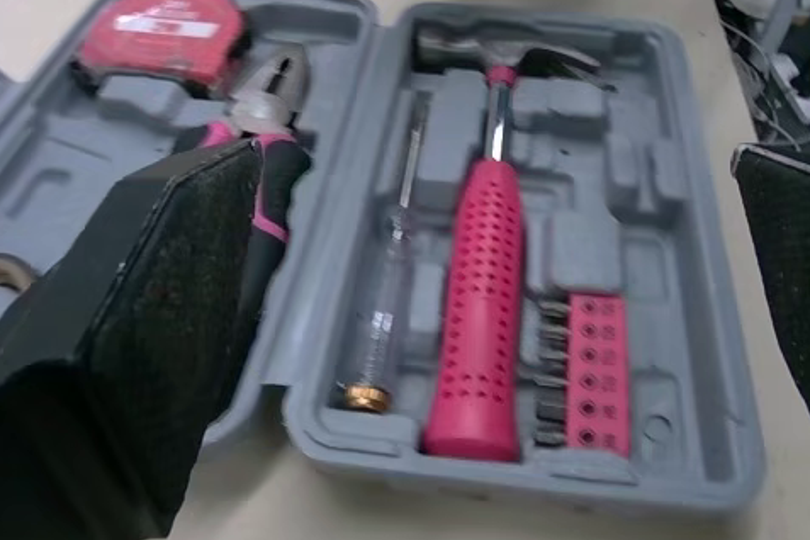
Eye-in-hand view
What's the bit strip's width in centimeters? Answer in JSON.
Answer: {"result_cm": 2.5}
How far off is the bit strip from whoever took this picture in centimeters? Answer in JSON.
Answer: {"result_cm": 17.6}
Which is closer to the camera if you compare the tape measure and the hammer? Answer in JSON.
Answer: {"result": "hammer"}
